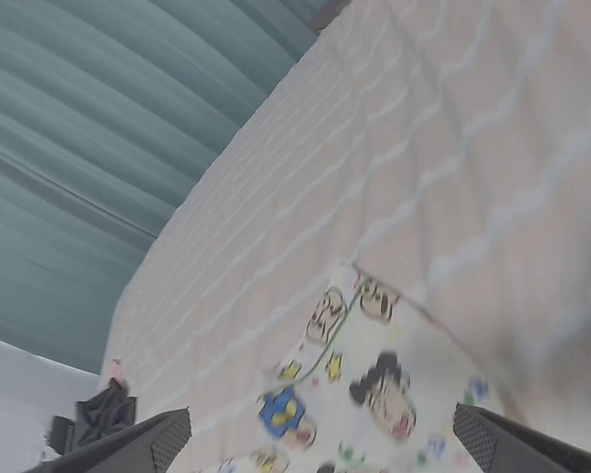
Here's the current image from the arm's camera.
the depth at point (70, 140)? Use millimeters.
1135 mm.
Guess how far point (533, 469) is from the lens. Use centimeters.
3.7 cm.
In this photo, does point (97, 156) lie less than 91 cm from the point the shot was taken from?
No.
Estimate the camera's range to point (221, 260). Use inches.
19.8 in.
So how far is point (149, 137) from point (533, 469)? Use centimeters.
152.4 cm.
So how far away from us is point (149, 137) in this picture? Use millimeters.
1250 mm.
